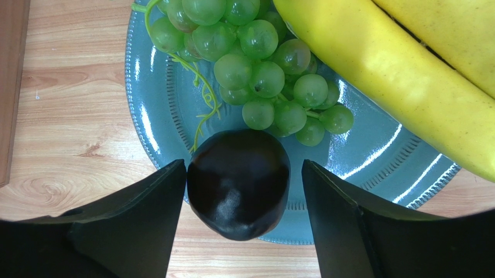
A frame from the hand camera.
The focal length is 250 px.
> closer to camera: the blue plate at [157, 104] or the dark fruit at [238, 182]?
the dark fruit
